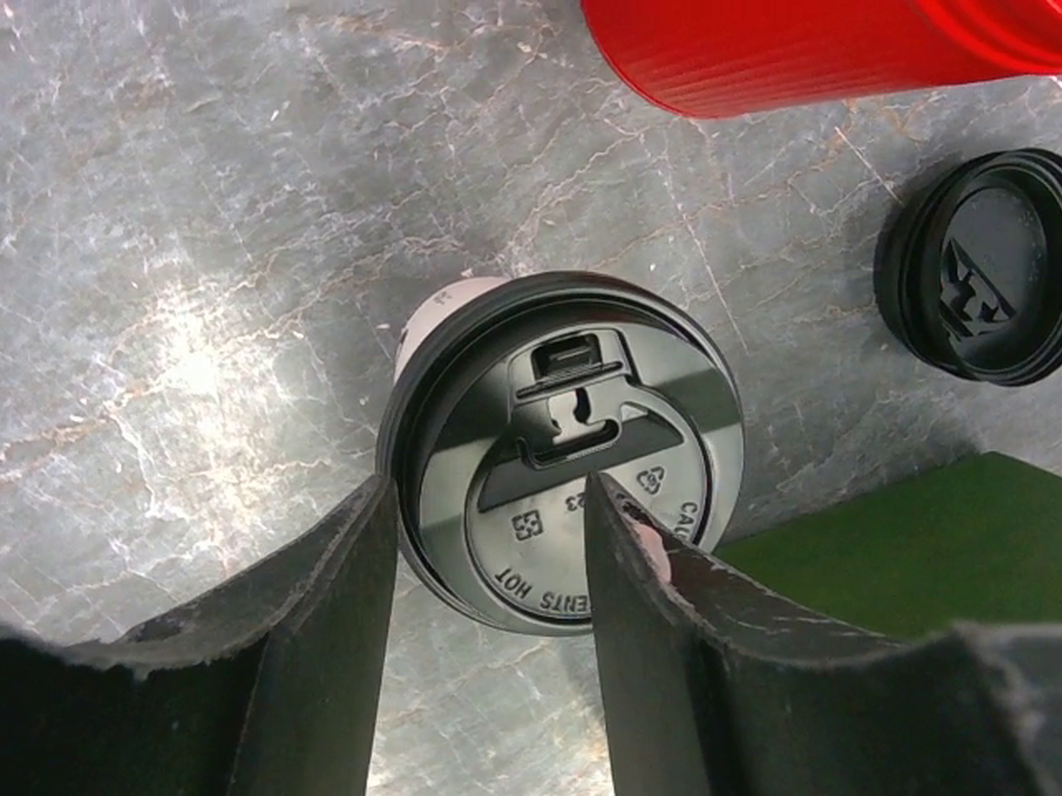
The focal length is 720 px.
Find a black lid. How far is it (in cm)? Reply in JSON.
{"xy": [991, 252], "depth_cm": 29.2}
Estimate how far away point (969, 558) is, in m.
0.279
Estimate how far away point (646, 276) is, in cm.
27.7
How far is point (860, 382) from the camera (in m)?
0.316
